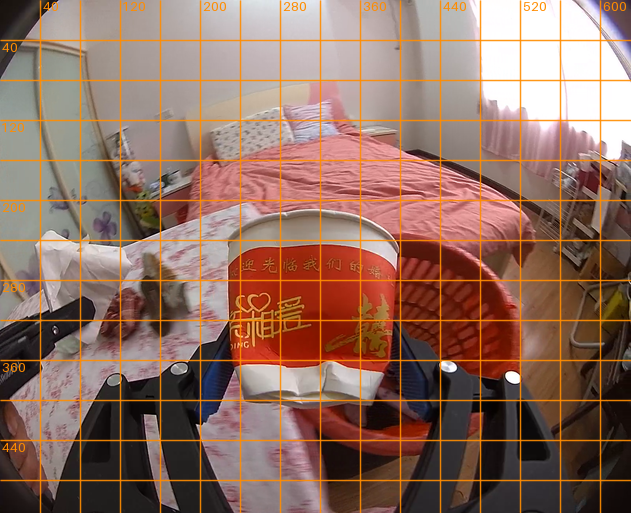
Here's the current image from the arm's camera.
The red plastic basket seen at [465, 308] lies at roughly 29.4 cm from the camera.
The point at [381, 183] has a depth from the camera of 107.2 cm.
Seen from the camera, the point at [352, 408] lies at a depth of 36.5 cm.
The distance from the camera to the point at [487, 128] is 164.4 cm.
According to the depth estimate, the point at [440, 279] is 32.5 cm from the camera.
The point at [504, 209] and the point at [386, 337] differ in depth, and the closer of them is the point at [386, 337].
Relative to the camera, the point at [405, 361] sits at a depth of 8.4 cm.
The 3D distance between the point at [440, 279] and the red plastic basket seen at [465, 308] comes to 5.9 cm.
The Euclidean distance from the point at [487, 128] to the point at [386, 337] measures 258.2 cm.
